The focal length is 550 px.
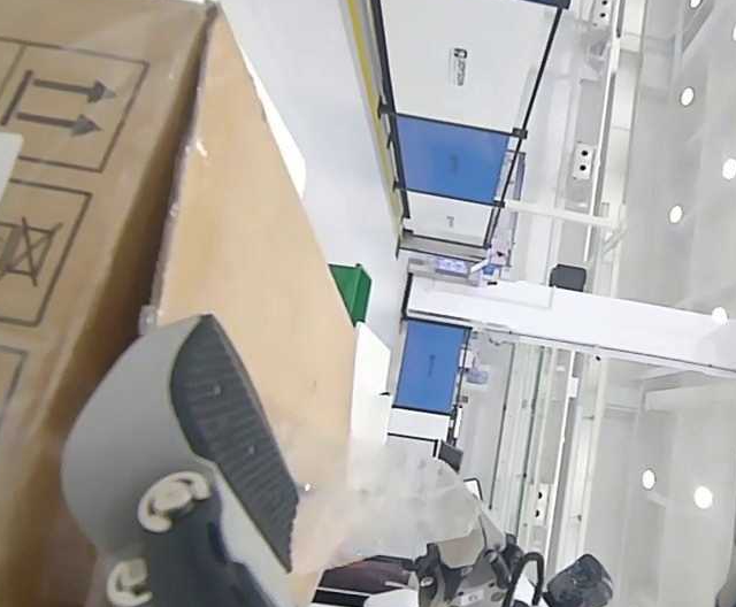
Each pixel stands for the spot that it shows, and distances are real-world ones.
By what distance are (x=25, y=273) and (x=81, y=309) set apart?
0.014m

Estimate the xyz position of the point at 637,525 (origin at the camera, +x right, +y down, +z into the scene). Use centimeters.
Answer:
(309.3, 261.3, 578.8)

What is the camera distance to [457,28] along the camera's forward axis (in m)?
3.172

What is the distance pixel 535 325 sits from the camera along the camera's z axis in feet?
19.468

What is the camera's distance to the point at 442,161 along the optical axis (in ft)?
15.054

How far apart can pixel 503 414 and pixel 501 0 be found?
5102 millimetres

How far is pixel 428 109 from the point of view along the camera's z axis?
157.97 inches

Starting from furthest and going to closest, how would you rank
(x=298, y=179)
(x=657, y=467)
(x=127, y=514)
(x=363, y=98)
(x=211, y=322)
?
(x=657, y=467), (x=363, y=98), (x=298, y=179), (x=211, y=322), (x=127, y=514)

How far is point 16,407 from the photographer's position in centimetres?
12.0

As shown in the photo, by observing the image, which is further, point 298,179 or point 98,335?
point 298,179

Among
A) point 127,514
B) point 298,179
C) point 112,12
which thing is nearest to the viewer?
point 127,514

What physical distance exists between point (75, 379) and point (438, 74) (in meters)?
3.820

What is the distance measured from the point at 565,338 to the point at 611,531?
2498 millimetres

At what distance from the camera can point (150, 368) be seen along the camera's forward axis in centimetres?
10.1

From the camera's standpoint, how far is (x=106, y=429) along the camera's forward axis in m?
0.094

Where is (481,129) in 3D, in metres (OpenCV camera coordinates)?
(0.822, -1.286, 4.020)

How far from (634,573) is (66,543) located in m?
7.030

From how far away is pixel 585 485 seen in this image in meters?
6.132

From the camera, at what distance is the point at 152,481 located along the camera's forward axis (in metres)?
0.089

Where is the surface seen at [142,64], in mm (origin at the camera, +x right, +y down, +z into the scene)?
(-52, -56, 144)

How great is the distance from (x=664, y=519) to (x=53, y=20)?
22.994ft

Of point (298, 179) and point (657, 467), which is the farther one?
point (657, 467)

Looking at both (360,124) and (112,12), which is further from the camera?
(360,124)
